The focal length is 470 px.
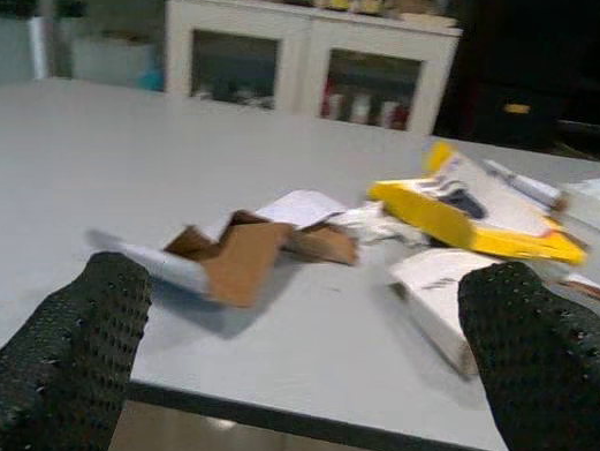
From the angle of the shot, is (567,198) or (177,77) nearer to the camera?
(567,198)

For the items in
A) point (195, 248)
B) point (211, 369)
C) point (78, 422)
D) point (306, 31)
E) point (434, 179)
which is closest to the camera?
point (78, 422)

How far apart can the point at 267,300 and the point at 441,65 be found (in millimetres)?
1033

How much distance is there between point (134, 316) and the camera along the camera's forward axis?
8.8cm

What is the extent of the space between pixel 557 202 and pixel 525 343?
53.6 centimetres

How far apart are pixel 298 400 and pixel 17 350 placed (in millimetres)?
200

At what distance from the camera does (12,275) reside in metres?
0.30

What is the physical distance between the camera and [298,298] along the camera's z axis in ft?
1.08

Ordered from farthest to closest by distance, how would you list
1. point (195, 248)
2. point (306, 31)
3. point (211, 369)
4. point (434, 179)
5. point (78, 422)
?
point (306, 31)
point (434, 179)
point (195, 248)
point (211, 369)
point (78, 422)

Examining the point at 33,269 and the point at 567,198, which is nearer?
the point at 33,269

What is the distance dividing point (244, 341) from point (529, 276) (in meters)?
0.21

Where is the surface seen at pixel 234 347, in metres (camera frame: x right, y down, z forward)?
(-0.039, 0.072, 0.272)

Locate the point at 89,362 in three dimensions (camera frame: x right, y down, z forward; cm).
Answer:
(-3.2, 2.1, 6.8)

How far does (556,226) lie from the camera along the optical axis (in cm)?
41.7

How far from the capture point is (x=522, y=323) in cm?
8.2

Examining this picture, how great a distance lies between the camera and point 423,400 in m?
0.26

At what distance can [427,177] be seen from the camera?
21.00 inches

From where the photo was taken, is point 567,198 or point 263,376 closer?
point 263,376

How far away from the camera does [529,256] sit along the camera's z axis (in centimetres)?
37.0

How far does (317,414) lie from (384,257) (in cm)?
19.2

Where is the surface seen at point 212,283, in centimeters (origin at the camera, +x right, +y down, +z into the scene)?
(-5.7, 3.7, 29.8)

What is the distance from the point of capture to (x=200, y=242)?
31.9 centimetres
